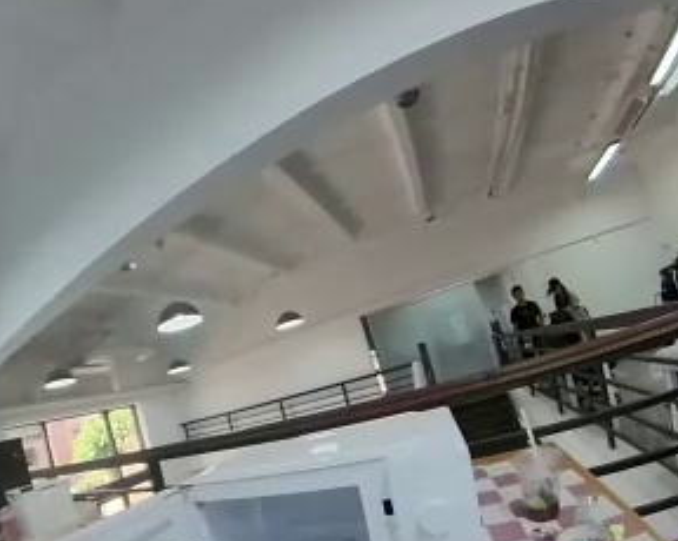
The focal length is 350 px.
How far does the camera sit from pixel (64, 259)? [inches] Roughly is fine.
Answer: 74 in
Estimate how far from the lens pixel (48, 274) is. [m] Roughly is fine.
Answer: 1.94 m
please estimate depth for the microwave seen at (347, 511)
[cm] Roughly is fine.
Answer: 60 cm
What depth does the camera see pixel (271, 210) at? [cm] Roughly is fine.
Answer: 532 cm
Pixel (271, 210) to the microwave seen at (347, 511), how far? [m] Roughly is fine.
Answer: 5.01 m
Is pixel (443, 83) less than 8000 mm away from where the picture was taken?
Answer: yes
